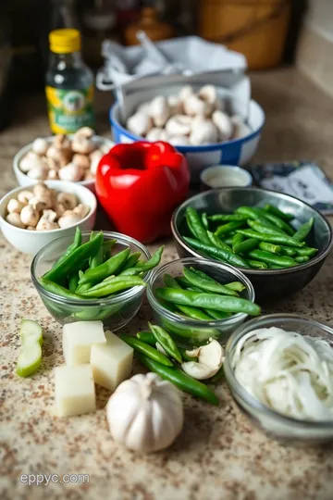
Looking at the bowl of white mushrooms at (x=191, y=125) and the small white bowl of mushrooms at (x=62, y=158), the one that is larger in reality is the bowl of white mushrooms.
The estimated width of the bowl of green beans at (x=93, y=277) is four inches.
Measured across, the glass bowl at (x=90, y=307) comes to four inches.
